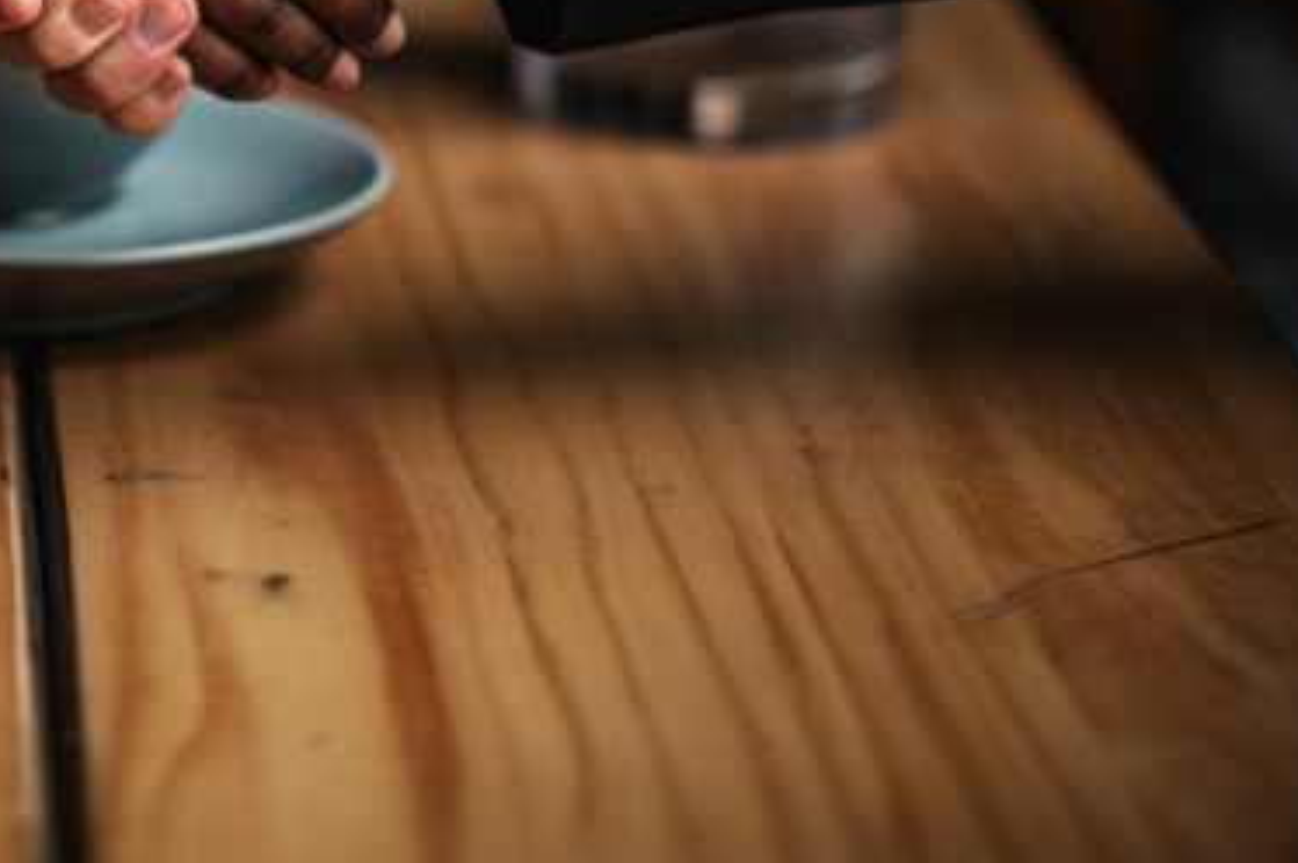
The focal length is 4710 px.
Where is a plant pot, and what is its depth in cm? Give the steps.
Pixel: (729, 78)
Edge pixels: (516, 95), (899, 60)
Span in pixels = sqrt((899 - 516)^2 + (95 - 60)^2) = 385 px
True span: about 8.4 cm
Distance = focal length * true span / span in pixels = 4710 * 8.4 / 385 = 102.8 cm
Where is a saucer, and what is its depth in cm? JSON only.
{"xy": [8, 266], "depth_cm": 89.7}
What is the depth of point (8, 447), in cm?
87.0
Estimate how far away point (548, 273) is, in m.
0.957
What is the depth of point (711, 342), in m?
0.917
